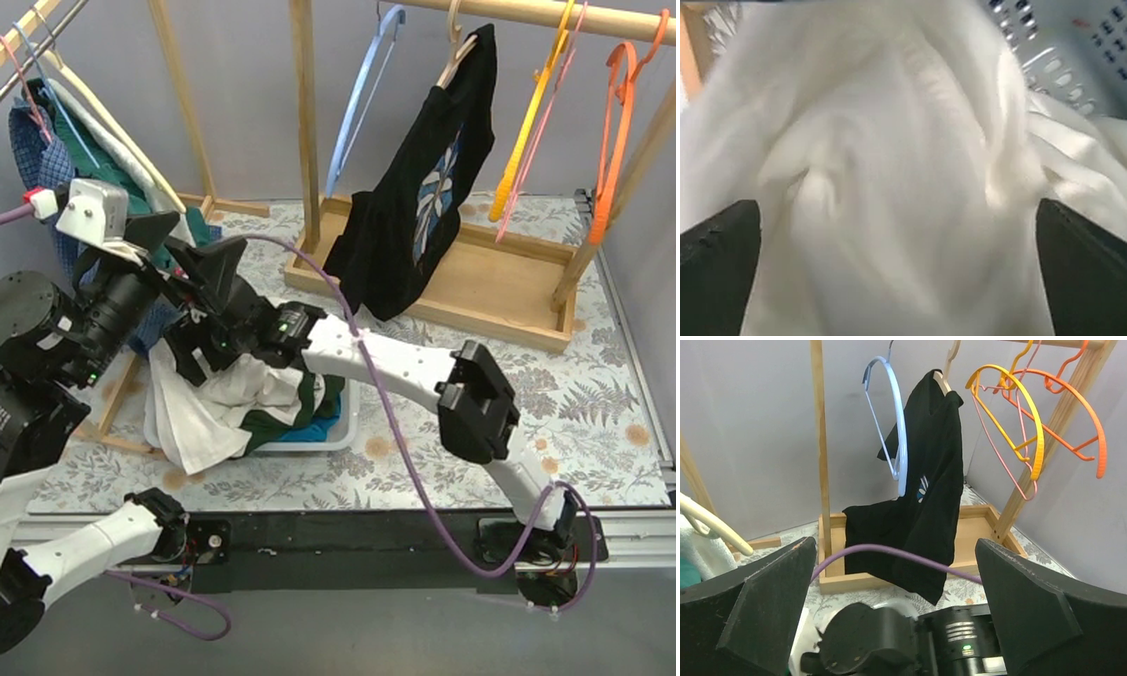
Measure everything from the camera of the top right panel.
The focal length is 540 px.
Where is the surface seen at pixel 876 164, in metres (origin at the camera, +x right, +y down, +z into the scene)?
(-0.008, -0.001, 0.157)

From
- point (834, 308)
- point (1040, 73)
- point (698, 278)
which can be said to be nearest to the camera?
point (698, 278)

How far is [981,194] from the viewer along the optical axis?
0.162 meters

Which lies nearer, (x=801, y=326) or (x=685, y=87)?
(x=801, y=326)

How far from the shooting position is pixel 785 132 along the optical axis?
15.9cm

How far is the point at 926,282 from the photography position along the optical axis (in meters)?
0.154

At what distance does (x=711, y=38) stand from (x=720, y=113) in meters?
0.198

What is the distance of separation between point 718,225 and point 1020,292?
83mm

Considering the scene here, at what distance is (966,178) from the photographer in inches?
6.36

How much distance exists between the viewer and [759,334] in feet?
0.503

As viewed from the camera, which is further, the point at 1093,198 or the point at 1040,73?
the point at 1040,73

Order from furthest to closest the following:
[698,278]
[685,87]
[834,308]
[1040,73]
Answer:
[685,87], [1040,73], [834,308], [698,278]

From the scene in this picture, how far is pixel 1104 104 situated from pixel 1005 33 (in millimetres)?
65

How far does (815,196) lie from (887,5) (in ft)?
0.216

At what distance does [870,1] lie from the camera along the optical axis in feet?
0.560

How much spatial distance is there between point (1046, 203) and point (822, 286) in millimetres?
65

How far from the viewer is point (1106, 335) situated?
0.331ft

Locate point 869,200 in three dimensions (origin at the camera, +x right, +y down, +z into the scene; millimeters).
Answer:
(-10, 9, 155)

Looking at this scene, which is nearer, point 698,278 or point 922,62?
point 698,278

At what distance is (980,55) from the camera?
0.558 ft

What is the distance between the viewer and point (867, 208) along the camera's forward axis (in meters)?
0.155

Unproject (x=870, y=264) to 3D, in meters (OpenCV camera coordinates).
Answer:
(-0.009, 0.026, 0.152)
